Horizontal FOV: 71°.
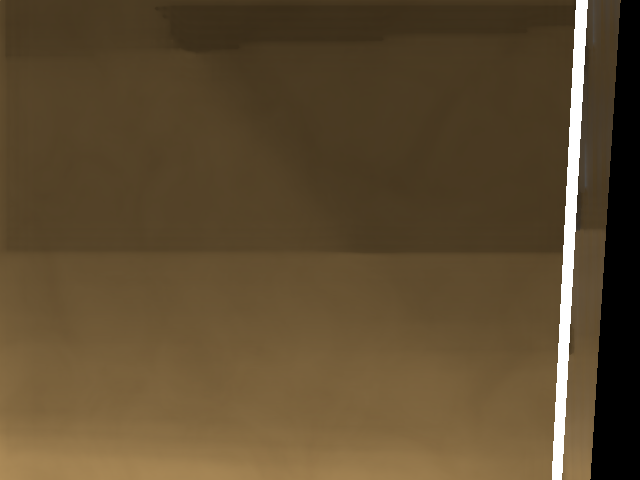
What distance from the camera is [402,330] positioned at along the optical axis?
70.94 inches

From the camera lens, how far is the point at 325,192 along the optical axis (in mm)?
1765

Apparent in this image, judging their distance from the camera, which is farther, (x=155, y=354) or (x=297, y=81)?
(x=155, y=354)

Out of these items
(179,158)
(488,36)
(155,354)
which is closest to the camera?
(488,36)

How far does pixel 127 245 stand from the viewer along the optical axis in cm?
188.9

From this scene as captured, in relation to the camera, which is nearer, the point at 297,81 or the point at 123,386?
the point at 297,81

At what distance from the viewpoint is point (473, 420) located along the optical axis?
181.7cm

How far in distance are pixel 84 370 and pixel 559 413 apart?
6.682 ft

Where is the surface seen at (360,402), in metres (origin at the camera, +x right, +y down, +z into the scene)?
(0.167, 0.672, 1.862)

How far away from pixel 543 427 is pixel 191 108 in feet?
6.18

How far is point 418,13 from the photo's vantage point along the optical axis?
1641 millimetres

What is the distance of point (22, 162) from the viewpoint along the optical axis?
1.89 metres

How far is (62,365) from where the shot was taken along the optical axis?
2.00 meters

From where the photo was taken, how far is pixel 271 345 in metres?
1.87

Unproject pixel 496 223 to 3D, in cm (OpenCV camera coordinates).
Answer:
(66.9, -6.3, 170.6)

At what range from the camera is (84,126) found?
1.84 metres

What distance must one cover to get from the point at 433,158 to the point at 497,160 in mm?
234

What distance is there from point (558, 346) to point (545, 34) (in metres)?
1.16

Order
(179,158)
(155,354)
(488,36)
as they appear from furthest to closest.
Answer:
(155,354) → (179,158) → (488,36)

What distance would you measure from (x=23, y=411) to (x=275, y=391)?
1.18 metres

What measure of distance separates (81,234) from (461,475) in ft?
6.16

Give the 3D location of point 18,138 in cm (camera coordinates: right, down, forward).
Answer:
(-126.0, -42.4, 188.2)

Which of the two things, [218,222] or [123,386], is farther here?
[123,386]
